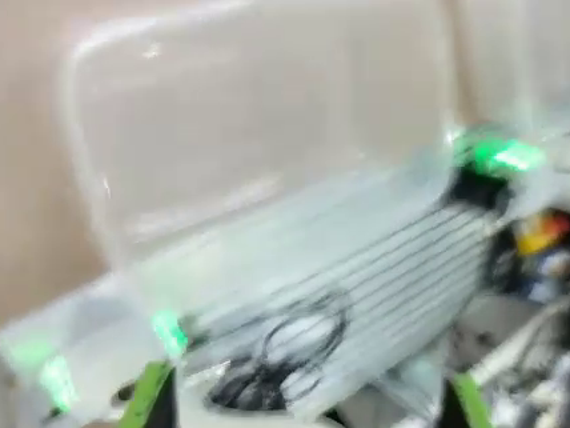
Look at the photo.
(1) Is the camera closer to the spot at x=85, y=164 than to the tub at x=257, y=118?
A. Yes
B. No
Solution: A
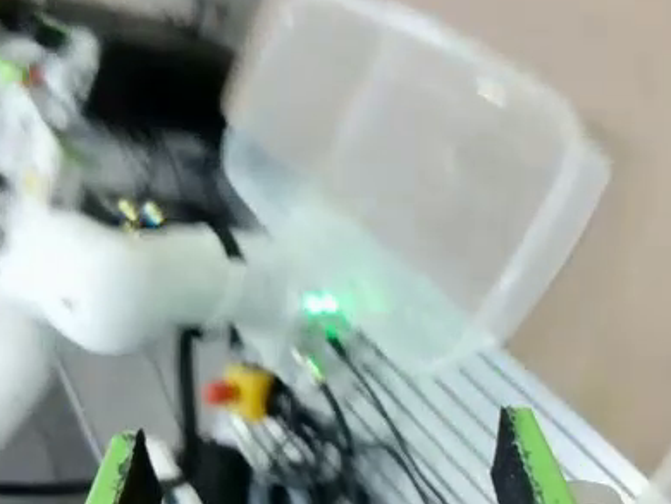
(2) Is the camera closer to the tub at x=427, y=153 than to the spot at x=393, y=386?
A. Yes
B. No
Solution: A
